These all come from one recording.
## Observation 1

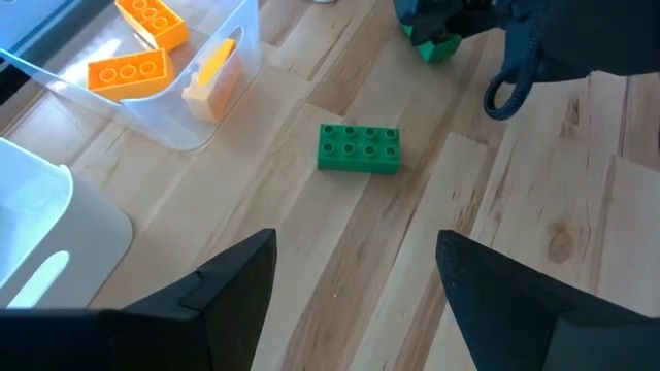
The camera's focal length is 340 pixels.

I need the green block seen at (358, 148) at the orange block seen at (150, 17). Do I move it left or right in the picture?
left

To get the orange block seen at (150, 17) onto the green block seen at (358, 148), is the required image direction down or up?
down

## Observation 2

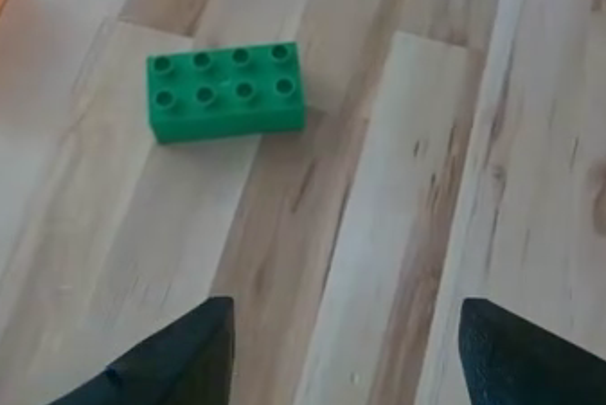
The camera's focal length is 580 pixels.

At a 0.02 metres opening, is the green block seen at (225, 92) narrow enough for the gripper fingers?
no

